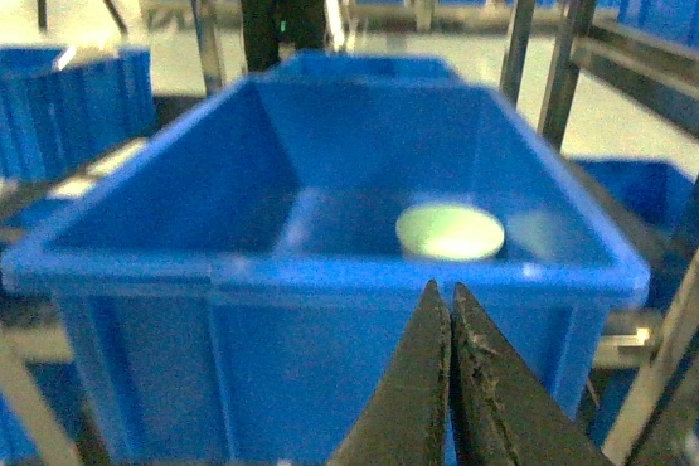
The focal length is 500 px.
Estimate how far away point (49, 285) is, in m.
0.264
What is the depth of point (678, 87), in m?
0.659
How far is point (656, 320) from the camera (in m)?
0.503
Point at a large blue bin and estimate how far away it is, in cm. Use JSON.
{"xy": [233, 284], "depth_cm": 25.7}
